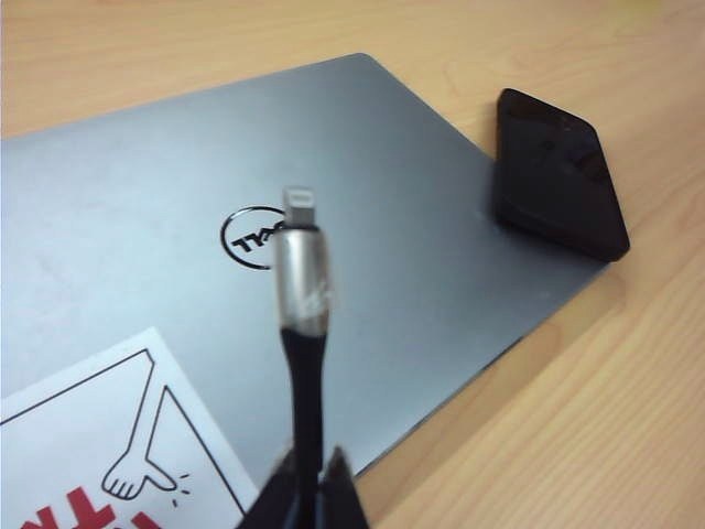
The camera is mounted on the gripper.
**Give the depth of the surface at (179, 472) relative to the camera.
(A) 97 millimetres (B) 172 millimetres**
B

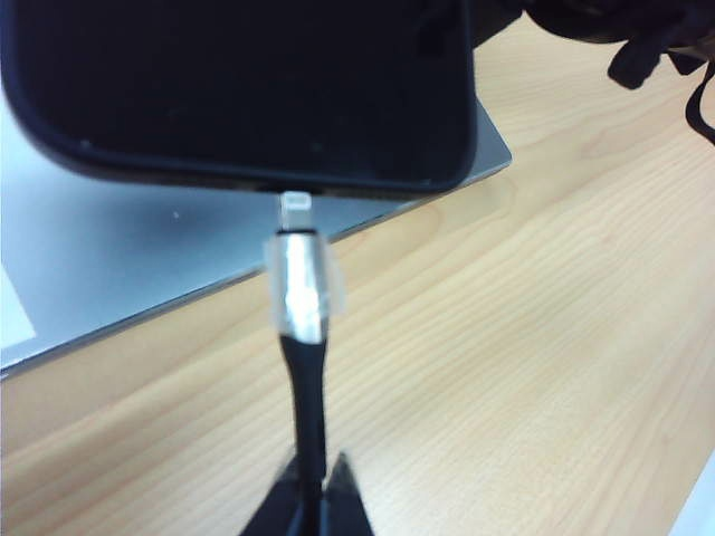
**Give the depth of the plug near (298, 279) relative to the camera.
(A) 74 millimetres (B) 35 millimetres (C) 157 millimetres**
A

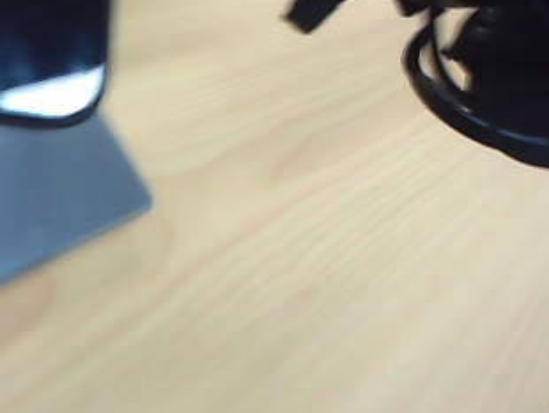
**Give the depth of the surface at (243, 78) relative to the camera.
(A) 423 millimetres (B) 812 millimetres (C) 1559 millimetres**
A

